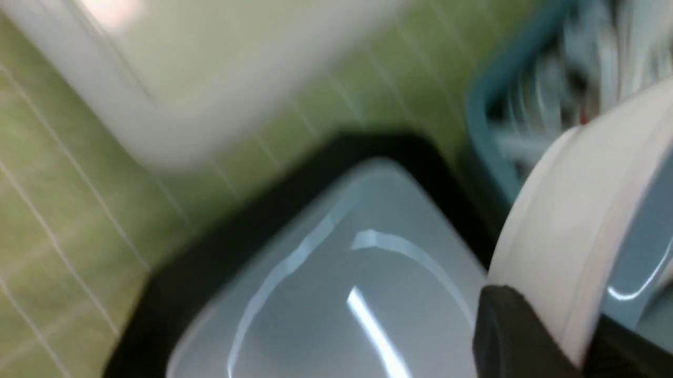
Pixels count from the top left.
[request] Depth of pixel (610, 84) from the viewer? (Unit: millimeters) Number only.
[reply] 378
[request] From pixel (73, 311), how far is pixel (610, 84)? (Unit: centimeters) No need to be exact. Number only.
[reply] 43
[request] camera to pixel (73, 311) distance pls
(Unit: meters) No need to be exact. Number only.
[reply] 0.33
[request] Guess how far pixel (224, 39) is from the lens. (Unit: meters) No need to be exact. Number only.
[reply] 0.37
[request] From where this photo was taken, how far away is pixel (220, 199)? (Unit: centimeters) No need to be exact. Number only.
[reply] 36
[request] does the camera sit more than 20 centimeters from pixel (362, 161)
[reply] Yep
